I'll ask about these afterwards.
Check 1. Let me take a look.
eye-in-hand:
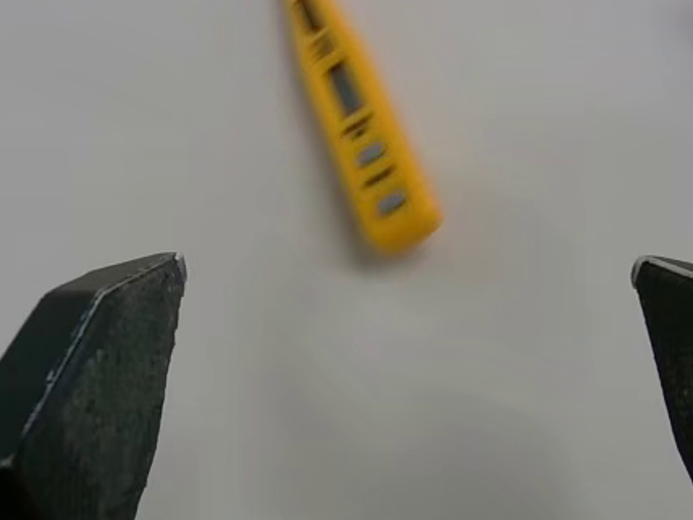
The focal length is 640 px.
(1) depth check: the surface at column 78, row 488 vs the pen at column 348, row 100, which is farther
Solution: The pen at column 348, row 100
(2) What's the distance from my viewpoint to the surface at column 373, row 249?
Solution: 0.142 meters
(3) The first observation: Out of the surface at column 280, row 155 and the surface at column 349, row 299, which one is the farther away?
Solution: The surface at column 280, row 155
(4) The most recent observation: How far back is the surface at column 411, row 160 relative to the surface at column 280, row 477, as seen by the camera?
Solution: 0.031 meters
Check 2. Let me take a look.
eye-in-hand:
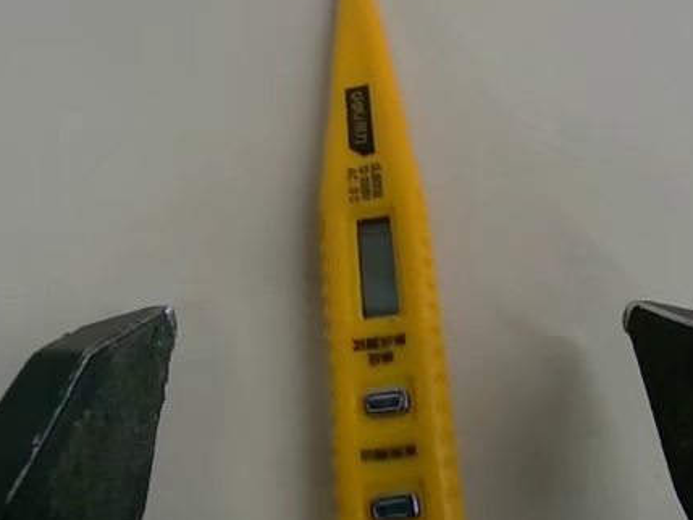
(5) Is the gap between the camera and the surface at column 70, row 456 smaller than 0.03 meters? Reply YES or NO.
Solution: NO
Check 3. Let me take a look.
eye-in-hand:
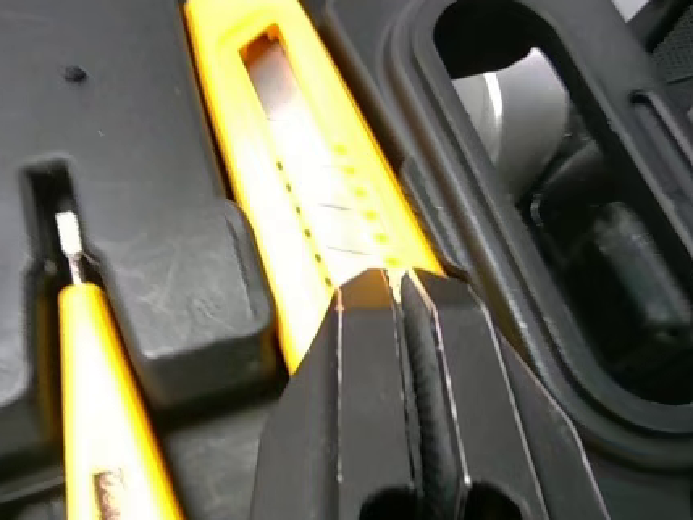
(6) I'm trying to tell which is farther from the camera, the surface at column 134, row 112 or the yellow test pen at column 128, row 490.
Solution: The surface at column 134, row 112
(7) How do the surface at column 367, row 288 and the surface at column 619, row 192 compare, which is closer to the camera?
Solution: The surface at column 367, row 288
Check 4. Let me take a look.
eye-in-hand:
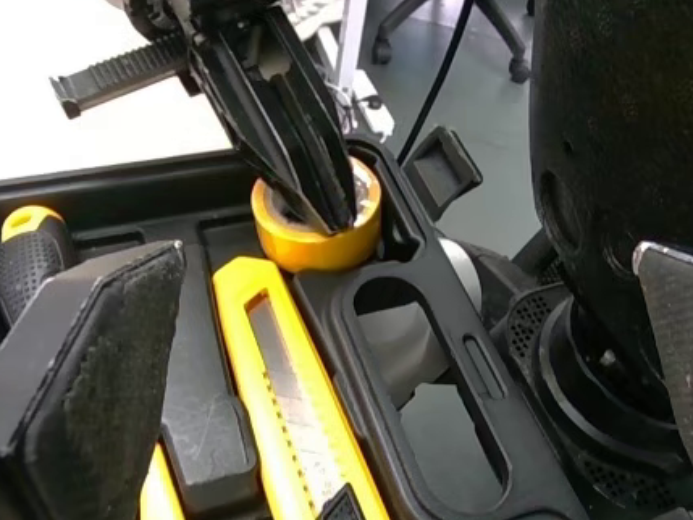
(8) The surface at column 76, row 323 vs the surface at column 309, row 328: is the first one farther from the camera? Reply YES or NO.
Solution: NO
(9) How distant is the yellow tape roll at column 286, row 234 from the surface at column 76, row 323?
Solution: 0.162 meters
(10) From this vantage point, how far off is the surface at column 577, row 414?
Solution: 0.284 meters
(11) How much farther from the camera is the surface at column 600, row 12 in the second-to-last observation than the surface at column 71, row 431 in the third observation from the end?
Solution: 0.066 meters
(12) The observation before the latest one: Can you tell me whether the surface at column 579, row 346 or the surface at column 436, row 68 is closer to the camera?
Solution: The surface at column 579, row 346
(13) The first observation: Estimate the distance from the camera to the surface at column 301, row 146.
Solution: 0.159 meters
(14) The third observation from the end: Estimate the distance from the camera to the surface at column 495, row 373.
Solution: 0.101 meters
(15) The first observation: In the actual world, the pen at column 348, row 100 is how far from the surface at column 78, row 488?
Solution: 0.114 meters
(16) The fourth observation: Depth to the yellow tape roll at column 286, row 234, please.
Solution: 0.228 meters
